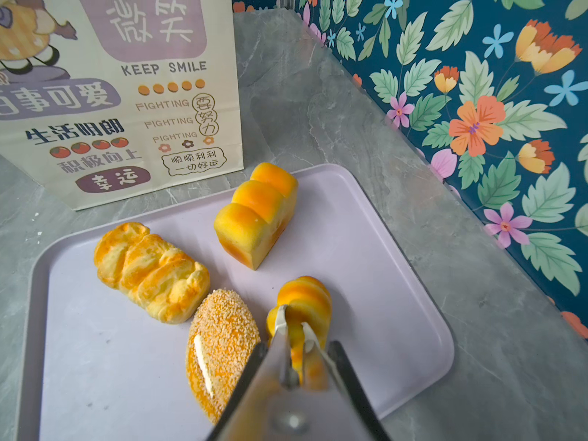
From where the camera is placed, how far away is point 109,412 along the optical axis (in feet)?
0.698

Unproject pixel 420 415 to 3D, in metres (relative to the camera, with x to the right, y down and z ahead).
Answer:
(0.121, 0.175, 0.243)

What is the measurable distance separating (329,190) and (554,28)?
28.7cm

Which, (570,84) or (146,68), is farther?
(570,84)

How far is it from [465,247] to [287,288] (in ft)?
0.860

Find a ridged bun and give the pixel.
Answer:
[308, 298]

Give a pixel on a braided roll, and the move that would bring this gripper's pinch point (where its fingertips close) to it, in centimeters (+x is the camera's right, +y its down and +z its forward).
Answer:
(151,271), offset (-13.4, -0.4, 13.6)

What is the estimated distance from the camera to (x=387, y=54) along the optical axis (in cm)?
44.2

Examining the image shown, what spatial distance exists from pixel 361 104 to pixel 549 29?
10.38 inches

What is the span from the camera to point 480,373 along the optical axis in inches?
10.62

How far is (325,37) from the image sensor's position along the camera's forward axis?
0.572m

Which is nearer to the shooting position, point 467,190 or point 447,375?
point 447,375

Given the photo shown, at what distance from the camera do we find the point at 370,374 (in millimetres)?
254

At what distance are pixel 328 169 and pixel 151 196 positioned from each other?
0.829 feet

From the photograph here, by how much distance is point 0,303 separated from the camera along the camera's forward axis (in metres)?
0.241

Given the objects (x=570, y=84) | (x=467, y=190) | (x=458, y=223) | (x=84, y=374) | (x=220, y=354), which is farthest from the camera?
(x=467, y=190)

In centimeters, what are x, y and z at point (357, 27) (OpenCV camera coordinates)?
(12.4, -35.8, 48.3)

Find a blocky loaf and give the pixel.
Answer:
[256,214]

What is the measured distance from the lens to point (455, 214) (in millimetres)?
358

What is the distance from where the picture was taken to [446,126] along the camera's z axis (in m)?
0.391

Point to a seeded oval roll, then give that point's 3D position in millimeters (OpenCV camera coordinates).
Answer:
(221, 343), at (-58, 92, 200)
